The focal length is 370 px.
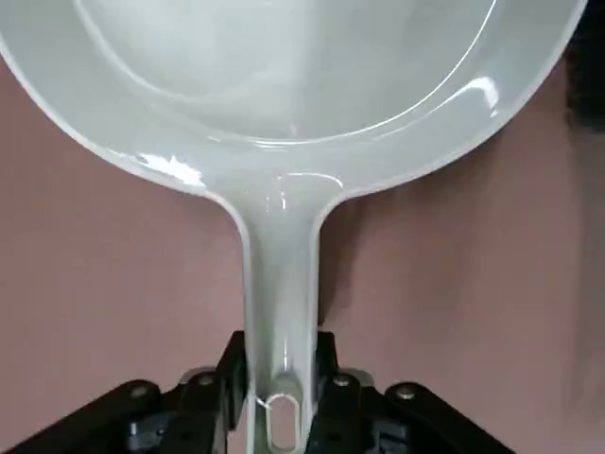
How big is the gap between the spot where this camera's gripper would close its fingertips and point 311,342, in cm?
2.3

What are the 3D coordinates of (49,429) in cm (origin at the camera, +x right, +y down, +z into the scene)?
(-6.2, 4.8, 8.8)

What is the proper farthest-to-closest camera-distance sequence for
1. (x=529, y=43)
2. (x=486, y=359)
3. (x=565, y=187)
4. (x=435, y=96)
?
(x=486, y=359) → (x=565, y=187) → (x=435, y=96) → (x=529, y=43)

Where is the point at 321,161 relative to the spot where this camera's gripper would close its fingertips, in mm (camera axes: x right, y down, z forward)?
(16, -81, 2)

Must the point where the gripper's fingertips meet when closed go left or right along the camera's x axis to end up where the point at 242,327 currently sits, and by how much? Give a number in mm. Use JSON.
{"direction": "left", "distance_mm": 30}

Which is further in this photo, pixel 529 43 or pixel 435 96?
pixel 435 96

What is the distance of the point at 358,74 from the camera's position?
0.540ft

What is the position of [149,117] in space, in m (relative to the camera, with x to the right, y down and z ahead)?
(-0.067, -0.050, 0.159)

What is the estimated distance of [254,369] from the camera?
138 mm

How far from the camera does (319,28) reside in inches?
6.36

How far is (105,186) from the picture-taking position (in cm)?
19.8

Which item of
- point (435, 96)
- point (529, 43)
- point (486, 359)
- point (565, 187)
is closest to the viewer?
point (529, 43)

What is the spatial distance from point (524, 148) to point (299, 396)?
0.527 ft

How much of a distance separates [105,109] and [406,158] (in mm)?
121

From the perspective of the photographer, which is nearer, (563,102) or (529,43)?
(529,43)

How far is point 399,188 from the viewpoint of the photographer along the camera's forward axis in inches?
7.58

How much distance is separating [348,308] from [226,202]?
11.2 cm

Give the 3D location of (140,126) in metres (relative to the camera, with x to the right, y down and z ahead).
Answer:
(-0.069, -0.044, 0.153)

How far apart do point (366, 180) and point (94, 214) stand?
0.155 meters

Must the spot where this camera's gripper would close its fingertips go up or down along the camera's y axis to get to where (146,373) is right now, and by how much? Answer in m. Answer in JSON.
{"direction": "down", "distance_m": 0.042}

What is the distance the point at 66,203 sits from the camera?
0.202 meters

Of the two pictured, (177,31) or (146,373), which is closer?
(177,31)

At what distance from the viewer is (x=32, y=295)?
22.3cm

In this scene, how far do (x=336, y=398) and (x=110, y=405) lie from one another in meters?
0.061

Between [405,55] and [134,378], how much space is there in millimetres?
248

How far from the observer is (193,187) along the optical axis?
0.139 meters

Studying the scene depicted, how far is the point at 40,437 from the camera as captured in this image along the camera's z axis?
8.6 centimetres
